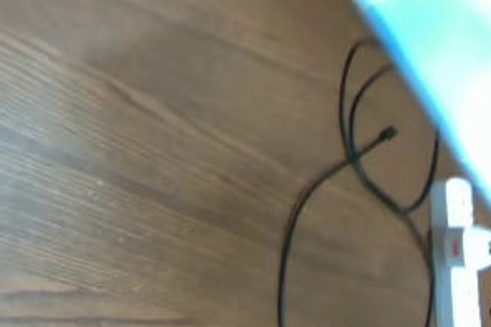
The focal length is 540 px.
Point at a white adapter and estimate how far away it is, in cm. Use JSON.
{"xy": [463, 243], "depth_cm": 61.9}
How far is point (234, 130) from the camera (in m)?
0.512
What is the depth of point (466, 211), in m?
0.671
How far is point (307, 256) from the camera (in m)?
0.543
